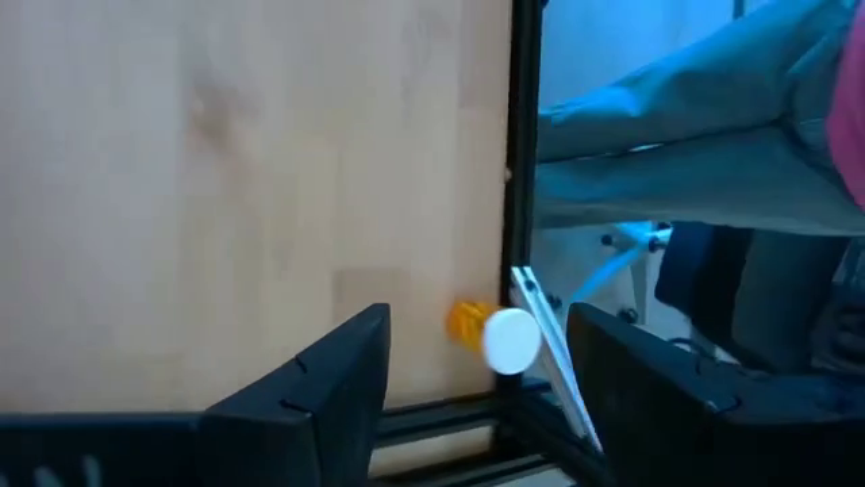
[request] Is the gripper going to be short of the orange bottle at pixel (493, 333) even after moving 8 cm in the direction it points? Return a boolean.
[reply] True
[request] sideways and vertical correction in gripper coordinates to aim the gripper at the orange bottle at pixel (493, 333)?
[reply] Right by 2.8 cm and down by 10.0 cm
